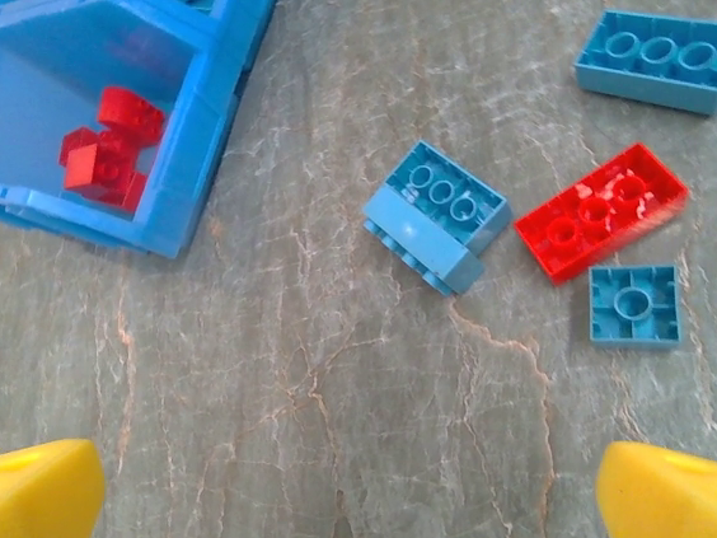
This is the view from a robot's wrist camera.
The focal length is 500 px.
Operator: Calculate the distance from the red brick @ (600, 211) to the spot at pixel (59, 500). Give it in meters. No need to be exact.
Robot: 0.23 meters
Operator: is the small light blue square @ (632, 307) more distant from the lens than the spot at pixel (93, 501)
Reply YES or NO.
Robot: YES
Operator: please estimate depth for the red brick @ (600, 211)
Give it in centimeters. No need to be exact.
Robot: 23 centimeters
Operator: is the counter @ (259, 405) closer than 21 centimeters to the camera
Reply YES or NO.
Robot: NO
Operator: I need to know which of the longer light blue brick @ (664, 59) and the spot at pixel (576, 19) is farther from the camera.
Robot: the spot at pixel (576, 19)
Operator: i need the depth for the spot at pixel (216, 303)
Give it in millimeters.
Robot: 345 millimeters
